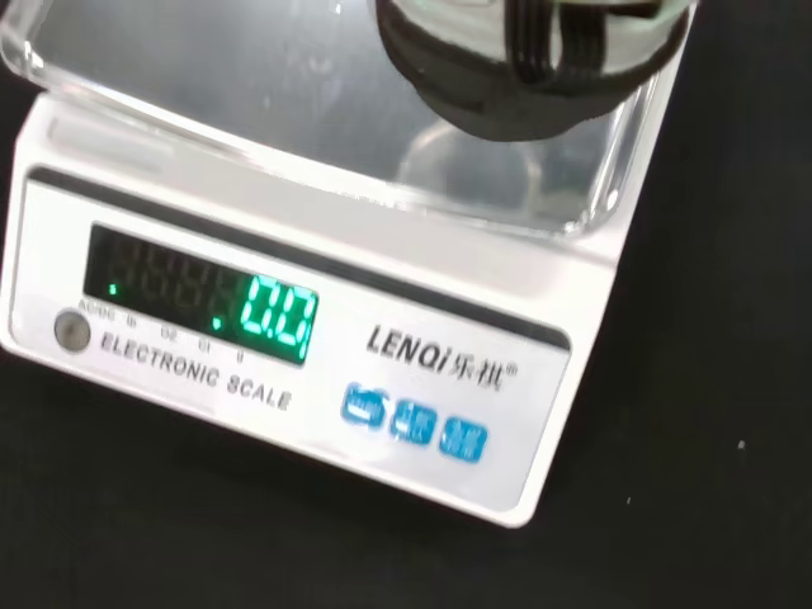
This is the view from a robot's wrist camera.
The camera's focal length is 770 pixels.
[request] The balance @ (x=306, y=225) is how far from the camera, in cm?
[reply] 22.7cm.
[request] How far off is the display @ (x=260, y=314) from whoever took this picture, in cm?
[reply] 23.7cm.
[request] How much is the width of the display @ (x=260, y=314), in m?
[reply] 0.022m.
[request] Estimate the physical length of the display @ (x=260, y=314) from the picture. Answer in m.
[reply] 0.074m.
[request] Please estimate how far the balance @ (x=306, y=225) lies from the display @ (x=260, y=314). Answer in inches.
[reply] 1.3in.
